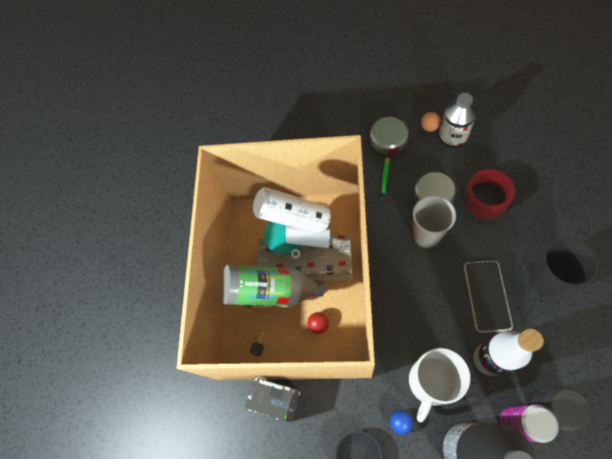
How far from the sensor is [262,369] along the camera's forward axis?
0.725 m

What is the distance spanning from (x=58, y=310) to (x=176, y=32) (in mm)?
802

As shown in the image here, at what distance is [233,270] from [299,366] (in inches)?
7.84

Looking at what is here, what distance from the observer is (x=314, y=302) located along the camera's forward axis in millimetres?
938

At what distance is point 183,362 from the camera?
0.713 m

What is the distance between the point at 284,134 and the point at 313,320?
0.469m

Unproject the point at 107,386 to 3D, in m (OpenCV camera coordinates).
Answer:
(-0.400, 0.317, 0.922)

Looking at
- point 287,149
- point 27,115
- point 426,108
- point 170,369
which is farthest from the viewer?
point 27,115

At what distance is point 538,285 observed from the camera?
2.882 feet

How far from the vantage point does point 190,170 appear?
1098 mm

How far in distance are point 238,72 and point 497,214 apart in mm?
734

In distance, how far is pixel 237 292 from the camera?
2.515 ft

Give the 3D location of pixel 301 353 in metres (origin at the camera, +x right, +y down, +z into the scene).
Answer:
(-0.008, 0.244, 0.902)

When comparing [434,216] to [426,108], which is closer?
[434,216]

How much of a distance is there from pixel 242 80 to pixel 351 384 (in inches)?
31.16

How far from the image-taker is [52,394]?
0.928 m

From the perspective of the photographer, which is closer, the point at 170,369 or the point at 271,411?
the point at 271,411

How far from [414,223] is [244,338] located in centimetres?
40.9

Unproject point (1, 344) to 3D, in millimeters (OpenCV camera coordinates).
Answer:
(-653, 247, 981)

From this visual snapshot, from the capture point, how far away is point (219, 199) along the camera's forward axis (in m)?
0.951

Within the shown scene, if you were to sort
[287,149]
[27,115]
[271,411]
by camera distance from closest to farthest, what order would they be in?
1. [271,411]
2. [287,149]
3. [27,115]

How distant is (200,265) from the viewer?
813 mm

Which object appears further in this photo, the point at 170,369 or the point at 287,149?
the point at 170,369
